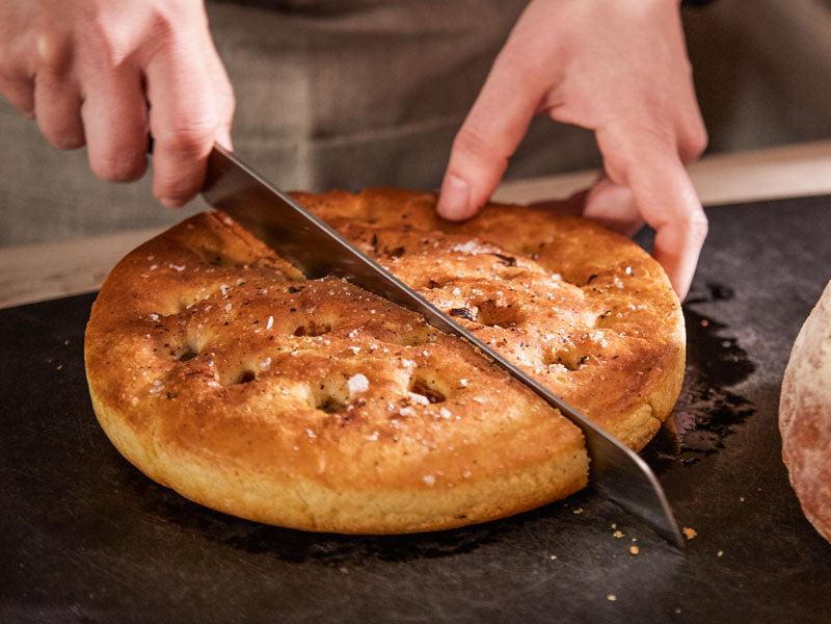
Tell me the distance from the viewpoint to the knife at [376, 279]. Around 46.7 centimeters
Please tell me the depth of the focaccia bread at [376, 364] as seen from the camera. Around 42.8 centimeters
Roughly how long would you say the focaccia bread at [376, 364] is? Around 20.4 centimeters
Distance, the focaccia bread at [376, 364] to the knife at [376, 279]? Around 5.0 centimeters
